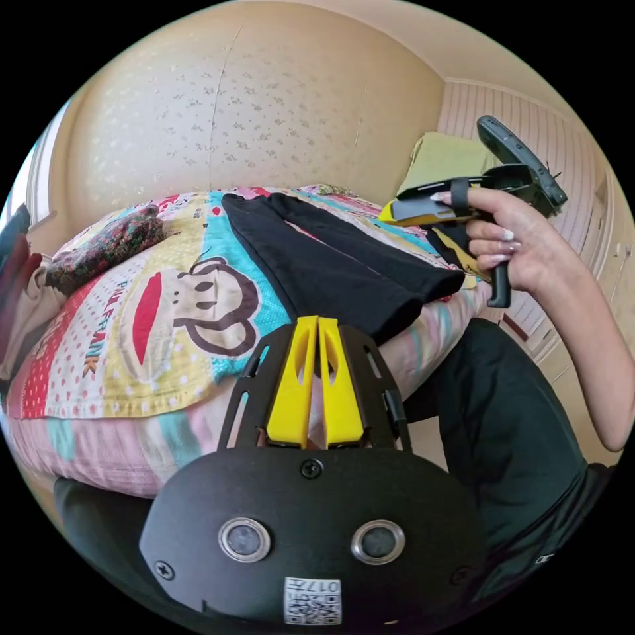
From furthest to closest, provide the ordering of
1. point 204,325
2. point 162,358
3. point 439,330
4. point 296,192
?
point 296,192
point 439,330
point 204,325
point 162,358

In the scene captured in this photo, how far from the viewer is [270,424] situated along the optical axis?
0.064 meters

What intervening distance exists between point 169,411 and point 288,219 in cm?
72.1

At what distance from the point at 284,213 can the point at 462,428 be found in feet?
3.013

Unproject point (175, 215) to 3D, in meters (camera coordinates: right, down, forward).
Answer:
(-0.617, -0.466, 0.562)

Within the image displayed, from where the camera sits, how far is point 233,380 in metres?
0.173

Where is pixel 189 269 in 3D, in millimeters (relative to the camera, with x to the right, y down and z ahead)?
(-248, -107, 292)

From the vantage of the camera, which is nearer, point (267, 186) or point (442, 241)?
point (442, 241)

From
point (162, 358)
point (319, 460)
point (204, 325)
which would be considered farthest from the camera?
point (204, 325)

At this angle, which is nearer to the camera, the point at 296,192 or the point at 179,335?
the point at 179,335

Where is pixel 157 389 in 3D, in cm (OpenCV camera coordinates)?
(-17.2, 6.7, 14.5)

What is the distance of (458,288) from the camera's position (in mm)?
358

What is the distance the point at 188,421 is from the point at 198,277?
23.7cm

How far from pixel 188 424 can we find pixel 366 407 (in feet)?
0.596

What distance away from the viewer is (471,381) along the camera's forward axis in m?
0.349

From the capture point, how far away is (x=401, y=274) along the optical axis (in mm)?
346

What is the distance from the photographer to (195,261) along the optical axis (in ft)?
1.037

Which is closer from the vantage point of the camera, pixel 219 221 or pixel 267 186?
pixel 219 221

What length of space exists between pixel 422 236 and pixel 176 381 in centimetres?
113.1

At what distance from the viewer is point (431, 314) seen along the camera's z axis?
32.5 centimetres

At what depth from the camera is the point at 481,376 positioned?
1.070ft

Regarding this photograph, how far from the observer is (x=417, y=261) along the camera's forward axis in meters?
0.398

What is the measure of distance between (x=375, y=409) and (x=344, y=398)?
0.014 metres
